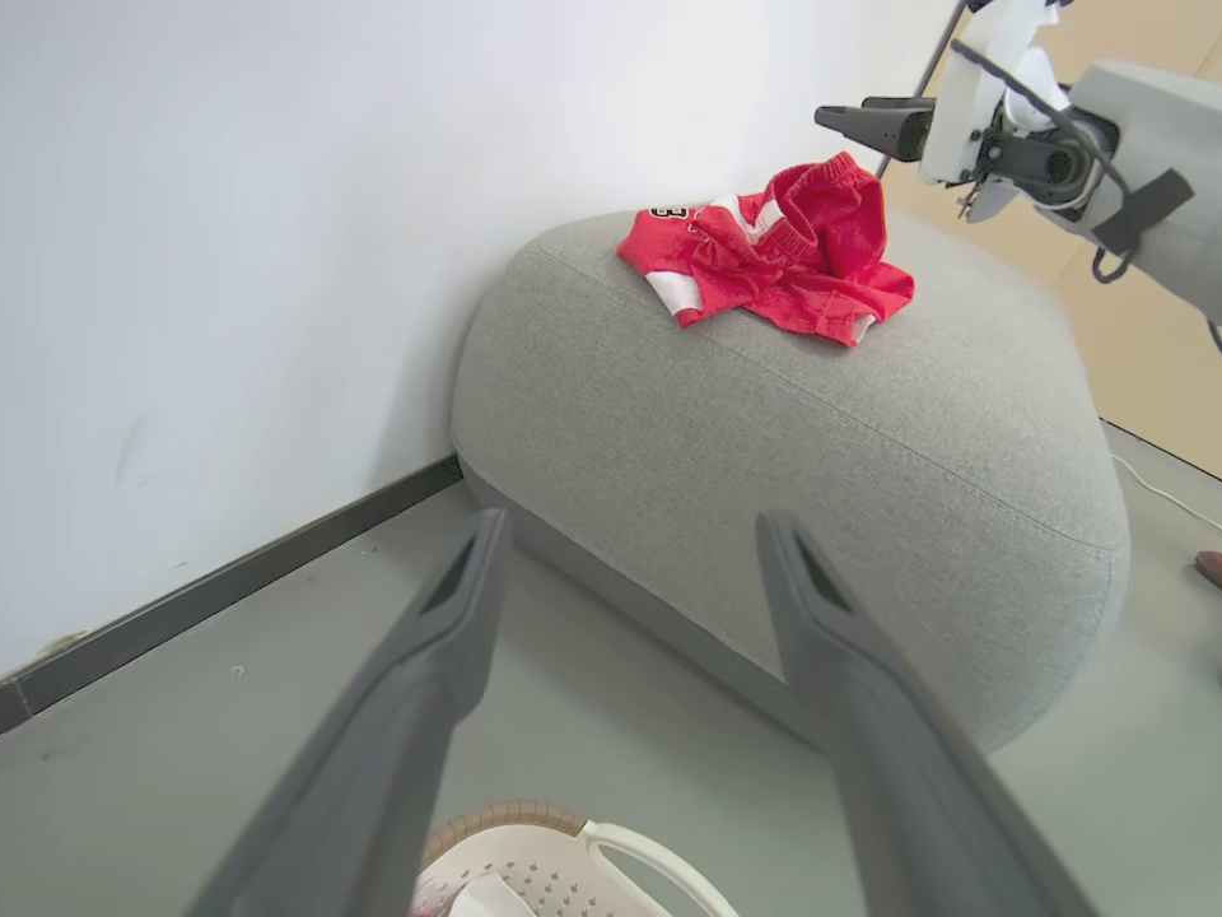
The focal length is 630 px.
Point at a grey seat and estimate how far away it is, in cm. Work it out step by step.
Location: (849, 422)
Edges: (529, 244), (1102, 637)
Span in pixels = √((1102 - 529)² + (637 - 244)²) = 695 px
Real span ≈ 52.8 cm
Depth = focal length · real span / span in pixels = 630 · 52.8 / 695 = 47.9 cm
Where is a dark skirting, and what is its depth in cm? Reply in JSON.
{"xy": [214, 585], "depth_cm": 51.7}
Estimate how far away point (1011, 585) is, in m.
0.411
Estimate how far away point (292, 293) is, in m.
0.436
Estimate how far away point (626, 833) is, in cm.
32.5
